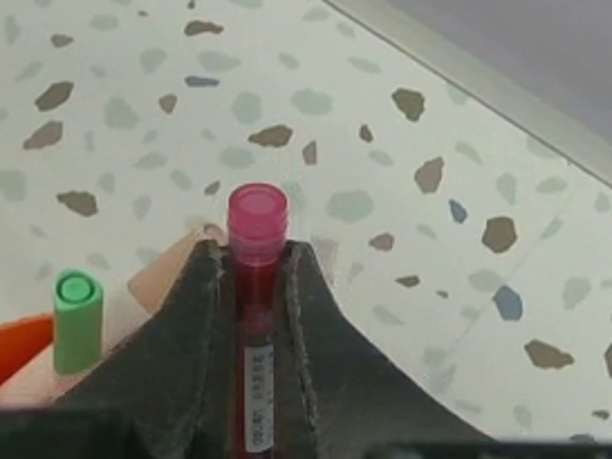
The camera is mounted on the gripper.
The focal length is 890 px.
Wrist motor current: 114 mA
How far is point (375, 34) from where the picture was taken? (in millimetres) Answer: 443 mm
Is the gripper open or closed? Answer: The gripper is closed around an object.
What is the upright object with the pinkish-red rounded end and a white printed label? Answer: A pen or marker
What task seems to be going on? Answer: The gripper seems to be picking up or moving a pen or marker.
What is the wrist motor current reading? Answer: 114 mA
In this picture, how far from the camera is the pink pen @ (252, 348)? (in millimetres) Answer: 134 mm
